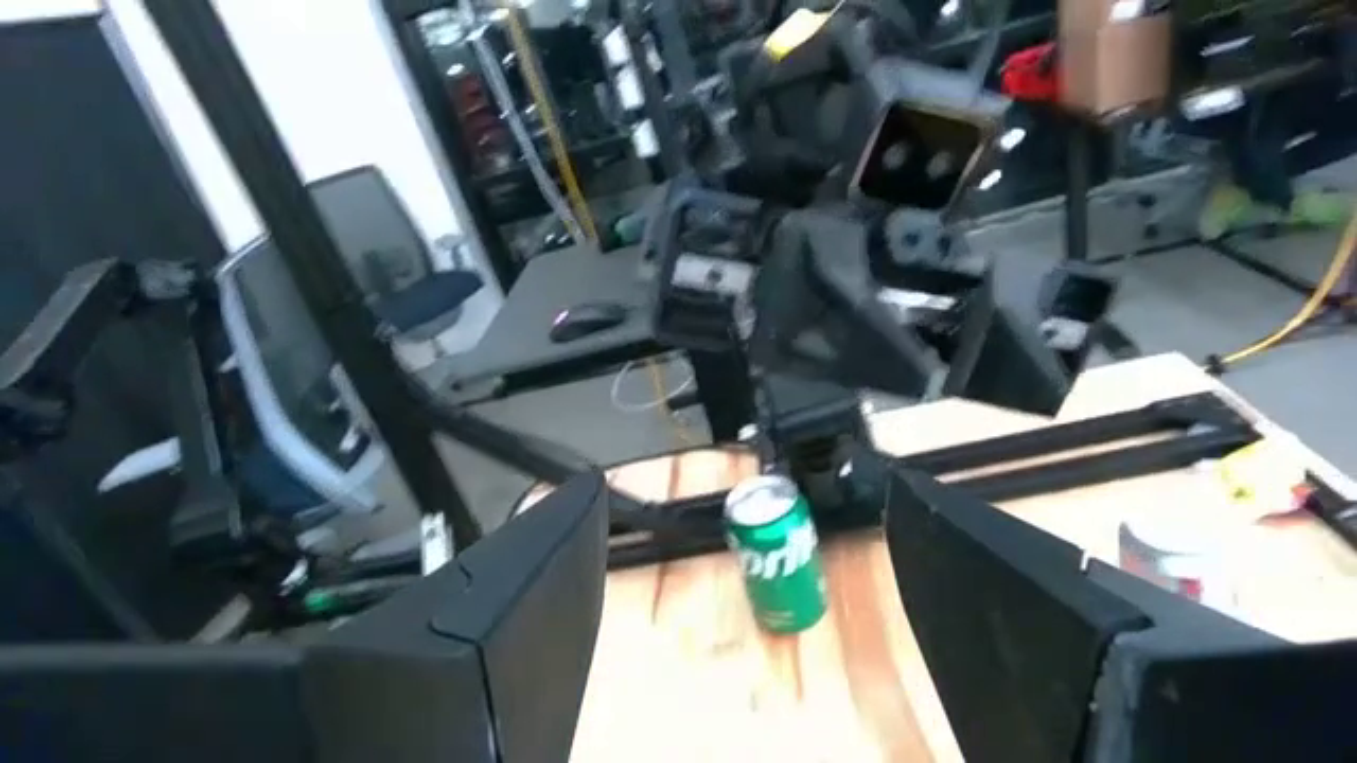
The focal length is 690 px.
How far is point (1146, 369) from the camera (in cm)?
73.1
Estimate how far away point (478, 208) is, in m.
3.60
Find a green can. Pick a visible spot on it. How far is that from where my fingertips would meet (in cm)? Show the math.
Where the fingertips would meet: at (758, 499), depth ≈ 10.9 cm
Green can: at (774, 554), depth ≈ 51.9 cm
Ahead = object depth - fingertip depth = 51.9 - 10.9 = 41.0 cm
Right of the fingertips ≈ 5.2 cm
Down from the fingertips ≈ 11.1 cm
Distance = sqrt(ahead^2 + right^2 + down^2) = sqrt(41.0^2 + 5.2^2 + 11.1^2) = 42.8 cm
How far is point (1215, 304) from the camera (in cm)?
235.4
